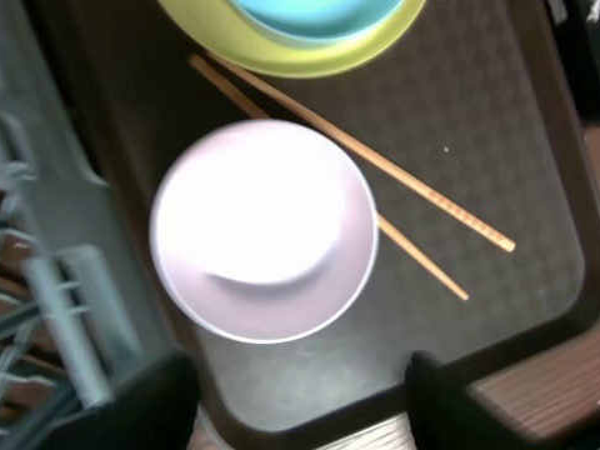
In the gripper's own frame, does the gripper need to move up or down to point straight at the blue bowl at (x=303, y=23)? Up
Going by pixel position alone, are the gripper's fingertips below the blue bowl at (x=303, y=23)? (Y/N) Y
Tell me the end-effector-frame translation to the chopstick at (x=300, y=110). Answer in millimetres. Right by 1 millimetre / up by 23 millimetres / forward by 197 millimetres
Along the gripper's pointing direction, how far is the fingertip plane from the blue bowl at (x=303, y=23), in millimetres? Around 217 millimetres
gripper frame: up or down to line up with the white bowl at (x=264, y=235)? Down
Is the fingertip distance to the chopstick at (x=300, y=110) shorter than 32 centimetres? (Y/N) Y
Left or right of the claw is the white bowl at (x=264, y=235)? Left
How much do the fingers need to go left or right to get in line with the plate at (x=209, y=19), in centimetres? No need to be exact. Left by 6 centimetres
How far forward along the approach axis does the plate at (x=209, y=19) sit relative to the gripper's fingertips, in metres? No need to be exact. Around 0.21 metres
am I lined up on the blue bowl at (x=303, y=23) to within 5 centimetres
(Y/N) N
